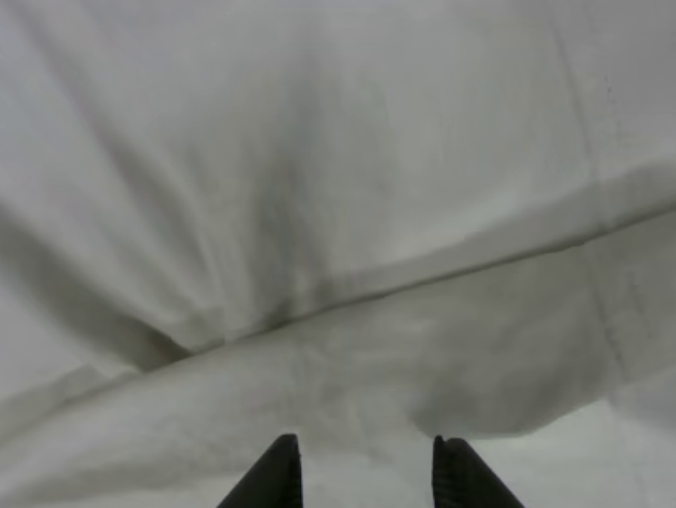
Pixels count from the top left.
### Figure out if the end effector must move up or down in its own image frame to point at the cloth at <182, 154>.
Up

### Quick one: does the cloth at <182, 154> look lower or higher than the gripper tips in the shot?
Higher

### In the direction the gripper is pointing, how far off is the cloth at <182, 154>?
6.8 cm

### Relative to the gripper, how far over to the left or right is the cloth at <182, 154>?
5.2 cm to the left

